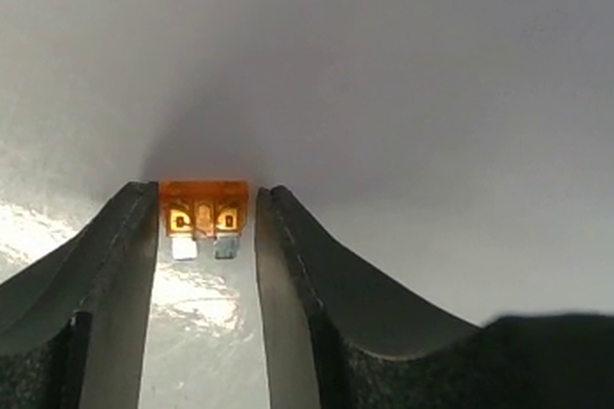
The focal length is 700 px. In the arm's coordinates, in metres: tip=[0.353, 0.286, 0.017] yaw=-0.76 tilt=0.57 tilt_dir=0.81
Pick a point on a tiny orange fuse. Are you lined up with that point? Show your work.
Tiny orange fuse: at (203, 212)
Where the gripper would land: (192, 199)
Gap right in the image ≈ 0.003 m
Gap up in the image ≈ -0.003 m
Image right, in the arm's axes = (cos(yaw), sin(yaw)) = (cos(-0.76), sin(-0.76)) = (0.725, -0.689)
Image up, in the arm's axes = (-sin(yaw), cos(yaw)) = (0.689, 0.725)
Move = gap right × image right + gap up × image up = 0.003 × (0.725, -0.689) + (-0.003) × (0.689, 0.725) = (0.000, -0.004) m
Target = tip + move = (0.353, 0.286) + (0.000, -0.004) = (0.353, 0.282) m
Distance to move = √(0.000² + (-0.004)²) = 0.004 m
Lined up (within 0.02 m)? 0.004 < 0.02, so yes
